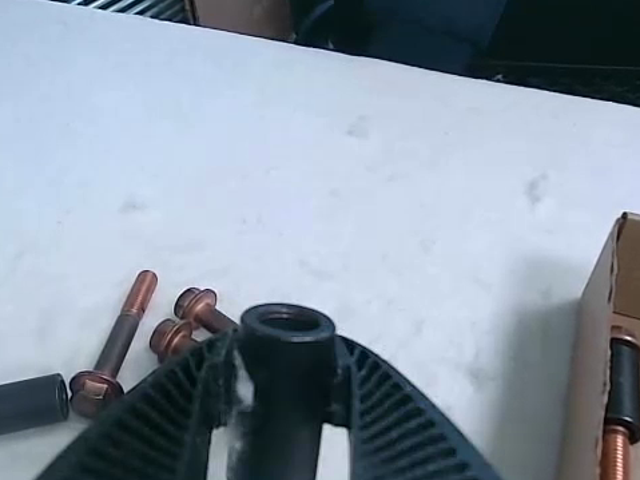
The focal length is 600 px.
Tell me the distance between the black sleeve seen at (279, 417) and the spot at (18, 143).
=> 31 cm
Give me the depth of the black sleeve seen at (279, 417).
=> 13 cm
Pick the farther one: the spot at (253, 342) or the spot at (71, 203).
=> the spot at (71, 203)
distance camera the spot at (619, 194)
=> 34 cm
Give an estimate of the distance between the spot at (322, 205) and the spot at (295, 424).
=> 20 cm
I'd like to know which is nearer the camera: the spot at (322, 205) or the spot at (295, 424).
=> the spot at (295, 424)
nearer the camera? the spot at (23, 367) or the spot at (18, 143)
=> the spot at (23, 367)
